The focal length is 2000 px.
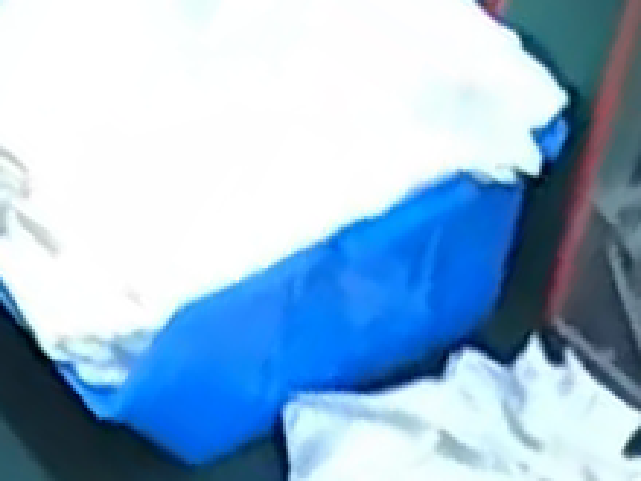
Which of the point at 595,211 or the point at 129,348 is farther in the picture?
the point at 595,211

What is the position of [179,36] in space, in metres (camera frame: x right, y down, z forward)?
(-0.034, -0.049, 0.486)

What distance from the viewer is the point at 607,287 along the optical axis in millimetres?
507

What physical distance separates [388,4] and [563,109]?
0.051 metres

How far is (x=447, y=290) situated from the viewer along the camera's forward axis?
0.492 meters

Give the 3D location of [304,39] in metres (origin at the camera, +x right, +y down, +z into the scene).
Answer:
(-0.004, -0.048, 0.486)

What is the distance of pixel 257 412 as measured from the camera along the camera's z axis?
1.542 ft

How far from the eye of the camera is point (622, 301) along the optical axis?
1.667 feet

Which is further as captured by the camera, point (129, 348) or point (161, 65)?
point (161, 65)

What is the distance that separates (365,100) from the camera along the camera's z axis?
1.547 feet

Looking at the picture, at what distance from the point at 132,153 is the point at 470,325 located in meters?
0.099

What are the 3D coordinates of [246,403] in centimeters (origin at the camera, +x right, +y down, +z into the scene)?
(-1.7, 3.8, 46.3)

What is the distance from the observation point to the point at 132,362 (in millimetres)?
435

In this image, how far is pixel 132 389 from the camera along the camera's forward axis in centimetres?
43.2

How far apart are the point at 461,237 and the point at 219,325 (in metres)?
0.071

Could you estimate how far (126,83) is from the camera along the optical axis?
47.8 centimetres

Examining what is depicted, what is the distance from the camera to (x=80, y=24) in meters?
0.490

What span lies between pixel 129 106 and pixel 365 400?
0.090 metres

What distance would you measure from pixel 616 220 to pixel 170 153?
0.114m
